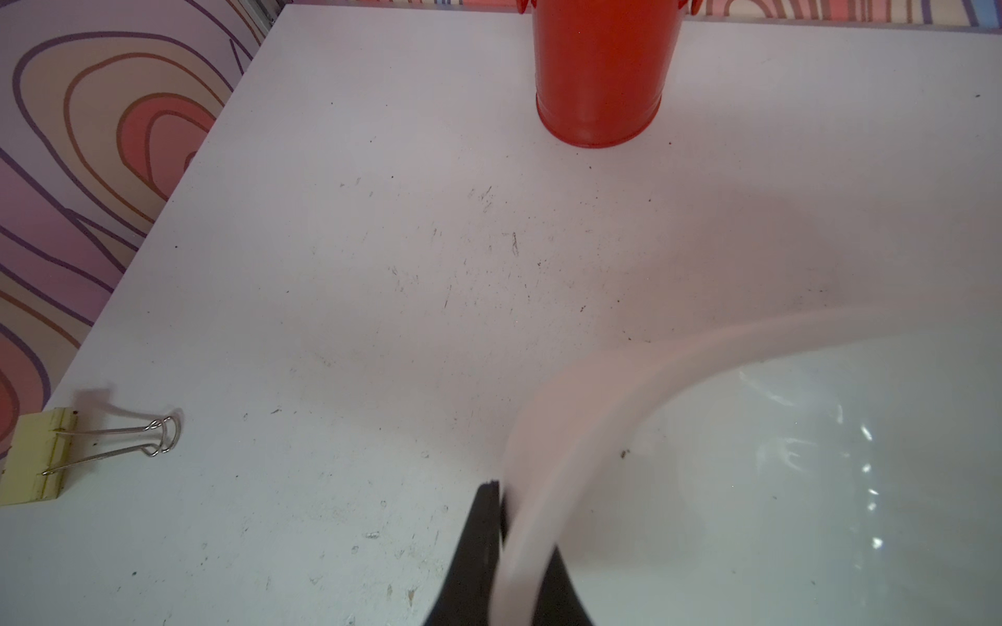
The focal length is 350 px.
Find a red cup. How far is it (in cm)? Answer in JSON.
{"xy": [603, 42], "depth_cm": 18.9}
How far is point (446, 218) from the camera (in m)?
0.253
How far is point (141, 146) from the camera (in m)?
0.326
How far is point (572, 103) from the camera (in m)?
0.230
